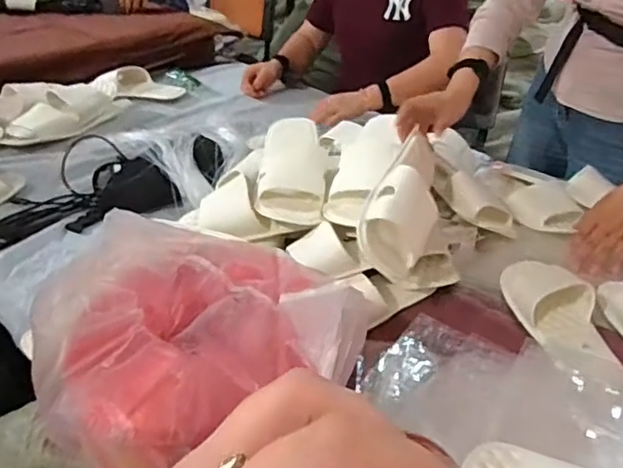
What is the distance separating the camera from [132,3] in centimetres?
188.6

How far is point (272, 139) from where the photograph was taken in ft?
3.319

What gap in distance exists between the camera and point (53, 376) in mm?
550

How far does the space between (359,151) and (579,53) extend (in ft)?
1.733

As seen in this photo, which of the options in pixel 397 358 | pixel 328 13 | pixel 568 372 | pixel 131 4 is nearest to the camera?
pixel 568 372

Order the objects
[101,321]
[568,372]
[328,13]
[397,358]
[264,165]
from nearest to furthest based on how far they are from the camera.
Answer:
[101,321]
[568,372]
[397,358]
[264,165]
[328,13]

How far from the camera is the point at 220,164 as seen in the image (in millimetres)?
1160

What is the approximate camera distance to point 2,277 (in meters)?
0.872

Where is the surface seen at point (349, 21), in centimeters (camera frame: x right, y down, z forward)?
(11.0, -60.5, 159.7)

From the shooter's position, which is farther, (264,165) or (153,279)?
(264,165)

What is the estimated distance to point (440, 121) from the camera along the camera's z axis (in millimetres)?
917

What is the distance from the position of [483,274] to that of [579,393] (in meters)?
0.349

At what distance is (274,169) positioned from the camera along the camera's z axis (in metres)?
0.922

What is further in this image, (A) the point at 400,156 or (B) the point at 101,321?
(A) the point at 400,156

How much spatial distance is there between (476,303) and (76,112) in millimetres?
1002

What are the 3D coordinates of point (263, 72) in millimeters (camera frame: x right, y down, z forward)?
(-133, -447, 1574)

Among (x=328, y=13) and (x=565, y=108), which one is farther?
(x=328, y=13)

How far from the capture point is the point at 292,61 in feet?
5.519

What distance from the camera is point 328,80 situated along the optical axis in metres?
2.178

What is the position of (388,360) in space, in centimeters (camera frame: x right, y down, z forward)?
(9.8, 16.0, 72.0)

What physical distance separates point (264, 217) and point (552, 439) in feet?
1.666

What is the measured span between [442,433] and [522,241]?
1.520ft

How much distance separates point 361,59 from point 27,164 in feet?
2.945
